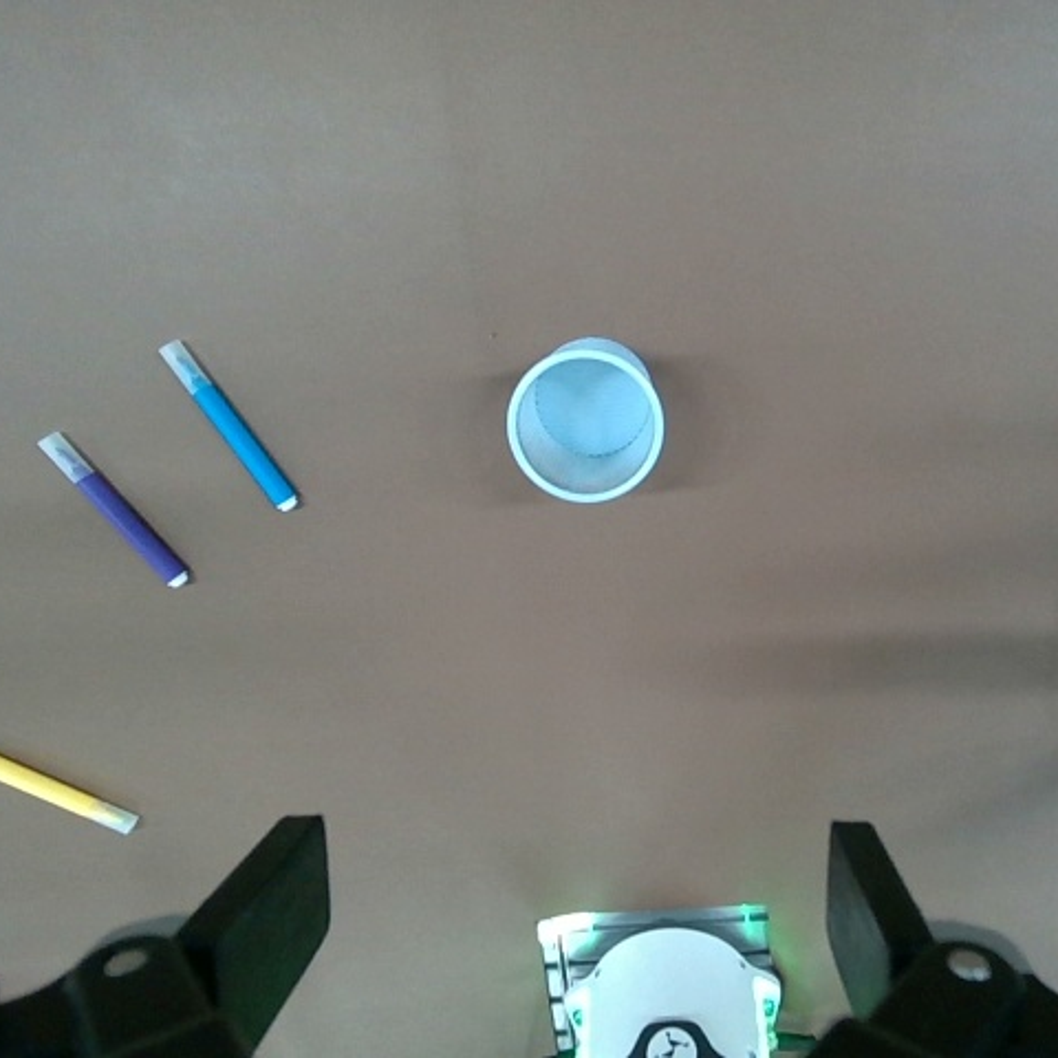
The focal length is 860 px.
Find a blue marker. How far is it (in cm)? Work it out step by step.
Location: (228, 426)
Endpoints: (169, 344), (292, 508)
Apparent span = √((292 - 169)² + (508 - 344)²) = 205 px
True span ≈ 13.4 cm
Depth = focal length · true span / apparent span = 860 · 13.4 / 205 = 56.2 cm
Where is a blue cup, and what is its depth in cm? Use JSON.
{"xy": [587, 419], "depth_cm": 58.0}
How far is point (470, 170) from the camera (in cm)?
53.6
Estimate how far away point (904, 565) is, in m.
0.620
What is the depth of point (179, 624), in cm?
63.9
